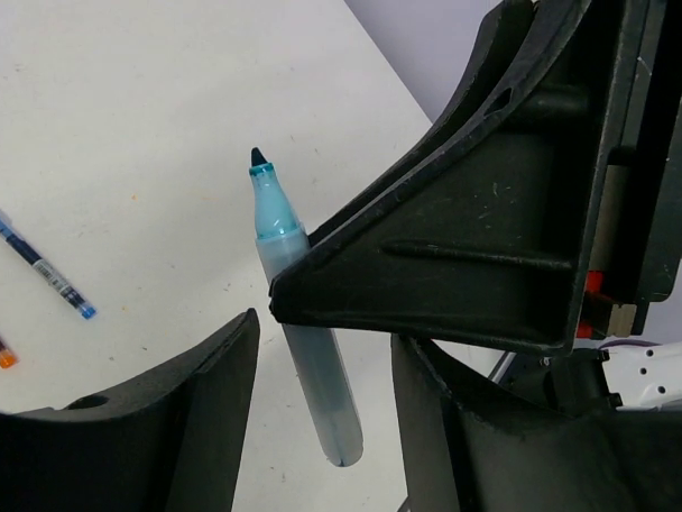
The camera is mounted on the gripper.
(1) If someone meant to list the dark blue pen at 48,277 and the light blue marker at 283,244 from left to right but mistakenly went right to left, which would they name first, the dark blue pen at 48,277 or the light blue marker at 283,244?
Solution: the light blue marker
(2) Which way should the gripper move sideways to bump into the dark blue pen at 48,277, right or left, from the camera's view?
Solution: left
